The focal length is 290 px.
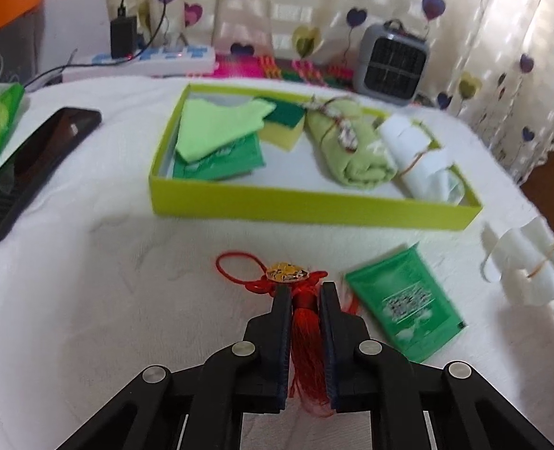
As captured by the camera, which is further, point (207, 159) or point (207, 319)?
point (207, 159)

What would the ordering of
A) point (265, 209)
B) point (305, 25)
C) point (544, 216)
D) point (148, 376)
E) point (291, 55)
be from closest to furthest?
1. point (148, 376)
2. point (265, 209)
3. point (305, 25)
4. point (291, 55)
5. point (544, 216)

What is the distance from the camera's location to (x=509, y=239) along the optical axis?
0.704 feet

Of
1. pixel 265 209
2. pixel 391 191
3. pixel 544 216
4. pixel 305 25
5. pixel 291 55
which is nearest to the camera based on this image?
pixel 265 209

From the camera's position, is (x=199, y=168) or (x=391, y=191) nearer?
(x=199, y=168)

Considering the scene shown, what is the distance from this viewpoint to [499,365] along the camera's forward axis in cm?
15.5

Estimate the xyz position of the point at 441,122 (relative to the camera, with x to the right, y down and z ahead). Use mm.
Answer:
(281, -178, 420)

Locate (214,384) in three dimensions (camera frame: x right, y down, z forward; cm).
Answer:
(-1.6, 4.0, 6.4)

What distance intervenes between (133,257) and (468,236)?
29.1cm

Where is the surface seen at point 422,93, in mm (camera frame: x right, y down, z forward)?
(334, -307, 563)

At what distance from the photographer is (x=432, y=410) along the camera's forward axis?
0.059 metres

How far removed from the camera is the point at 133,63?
0.346 m

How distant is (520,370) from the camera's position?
0.494 feet

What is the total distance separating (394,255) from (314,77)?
381mm

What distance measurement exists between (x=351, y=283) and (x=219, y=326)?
0.287 ft

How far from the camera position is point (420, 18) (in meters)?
0.434

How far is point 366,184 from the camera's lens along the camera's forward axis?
0.783 feet

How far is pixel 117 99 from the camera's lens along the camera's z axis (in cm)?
29.2

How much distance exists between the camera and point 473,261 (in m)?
0.223

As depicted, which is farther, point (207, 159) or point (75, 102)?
point (75, 102)

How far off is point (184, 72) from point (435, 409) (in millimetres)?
465

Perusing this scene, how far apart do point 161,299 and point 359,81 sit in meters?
0.427

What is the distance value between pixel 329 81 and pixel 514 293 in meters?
0.434
